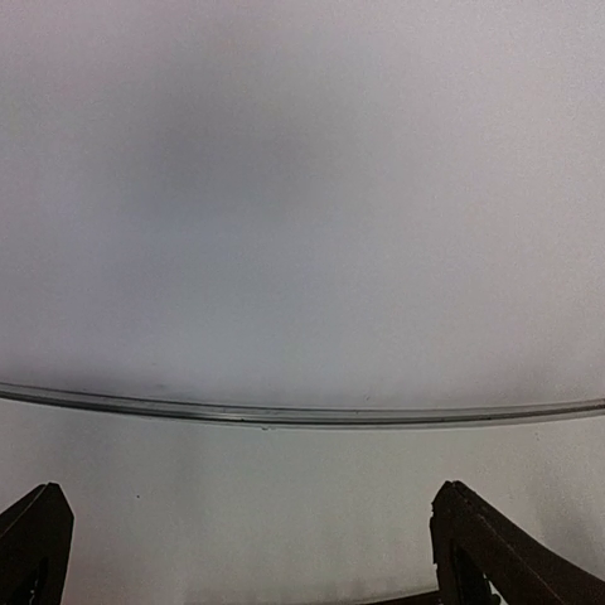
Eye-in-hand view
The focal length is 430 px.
Which way to the metal strip at pixel (182,410) from the tool tip, left or right?
left
the depth at the metal strip at pixel (182,410)?
43.7 centimetres
